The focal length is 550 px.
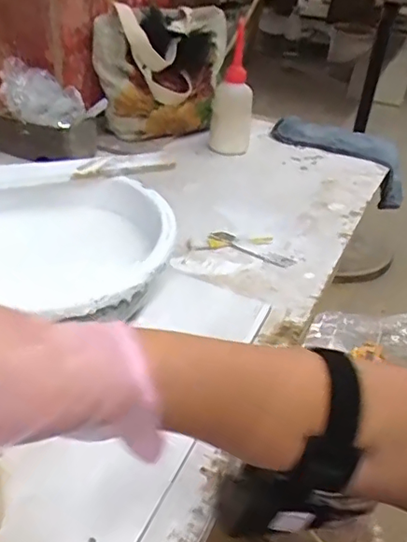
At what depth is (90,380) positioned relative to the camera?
0.251m

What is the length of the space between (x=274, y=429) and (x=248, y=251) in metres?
0.365

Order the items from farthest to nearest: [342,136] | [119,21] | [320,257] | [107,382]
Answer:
[342,136] → [119,21] → [320,257] → [107,382]

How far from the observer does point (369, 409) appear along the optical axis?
11.83 inches

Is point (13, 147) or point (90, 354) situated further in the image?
point (13, 147)

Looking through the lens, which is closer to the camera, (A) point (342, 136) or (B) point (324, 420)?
(B) point (324, 420)

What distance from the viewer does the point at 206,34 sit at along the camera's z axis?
87.1 cm

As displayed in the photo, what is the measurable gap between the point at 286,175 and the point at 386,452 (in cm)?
58.1

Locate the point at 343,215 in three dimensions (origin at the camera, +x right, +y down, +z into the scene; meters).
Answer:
(0.180, -0.072, 0.714)

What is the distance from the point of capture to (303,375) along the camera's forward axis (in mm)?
286

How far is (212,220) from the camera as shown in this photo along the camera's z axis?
70.5 centimetres

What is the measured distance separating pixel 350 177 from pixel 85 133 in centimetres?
38.1

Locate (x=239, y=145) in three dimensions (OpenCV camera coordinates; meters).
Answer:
(0.056, -0.192, 0.863)

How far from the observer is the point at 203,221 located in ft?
2.328

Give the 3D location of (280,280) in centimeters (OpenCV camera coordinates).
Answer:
(8.3, 1.0, 59.6)

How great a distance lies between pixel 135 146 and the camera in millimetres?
865

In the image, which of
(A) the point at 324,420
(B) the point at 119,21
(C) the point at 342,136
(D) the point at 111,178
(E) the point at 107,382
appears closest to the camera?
(E) the point at 107,382

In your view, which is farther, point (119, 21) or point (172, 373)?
point (119, 21)

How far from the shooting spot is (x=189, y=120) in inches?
34.58

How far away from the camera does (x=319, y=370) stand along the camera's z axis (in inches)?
11.48

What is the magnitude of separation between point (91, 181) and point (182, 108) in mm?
343

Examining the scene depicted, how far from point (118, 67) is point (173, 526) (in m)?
0.646

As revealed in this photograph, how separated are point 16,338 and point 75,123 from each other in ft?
1.854
